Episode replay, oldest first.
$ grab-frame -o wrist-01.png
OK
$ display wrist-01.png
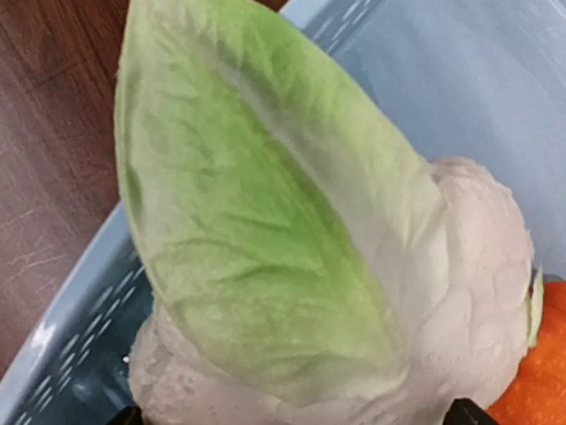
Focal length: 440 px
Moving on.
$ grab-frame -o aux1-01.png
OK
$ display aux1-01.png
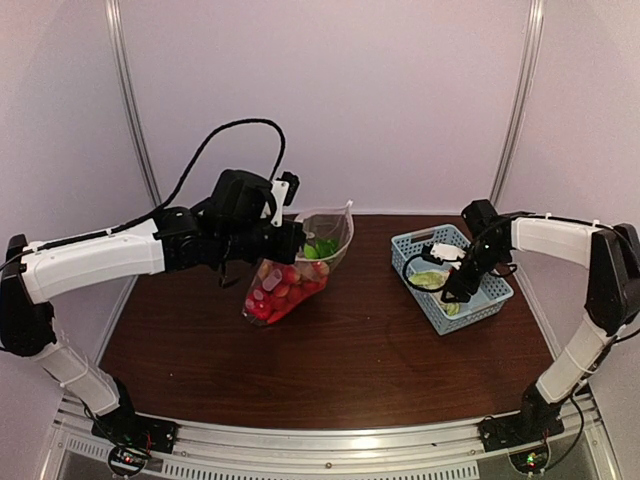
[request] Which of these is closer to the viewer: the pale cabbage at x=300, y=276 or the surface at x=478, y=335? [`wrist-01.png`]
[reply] The pale cabbage at x=300, y=276
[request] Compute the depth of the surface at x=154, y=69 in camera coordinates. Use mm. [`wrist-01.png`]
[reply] ~65 mm
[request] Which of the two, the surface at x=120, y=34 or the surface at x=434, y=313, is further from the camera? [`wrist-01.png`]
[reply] The surface at x=120, y=34
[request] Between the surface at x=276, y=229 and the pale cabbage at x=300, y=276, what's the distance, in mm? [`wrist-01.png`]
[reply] ~8 mm
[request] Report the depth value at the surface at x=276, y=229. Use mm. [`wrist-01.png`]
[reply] ~65 mm
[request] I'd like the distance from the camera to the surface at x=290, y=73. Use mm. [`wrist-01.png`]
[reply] ~66 mm
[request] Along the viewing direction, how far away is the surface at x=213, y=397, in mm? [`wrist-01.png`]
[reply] ~76 mm
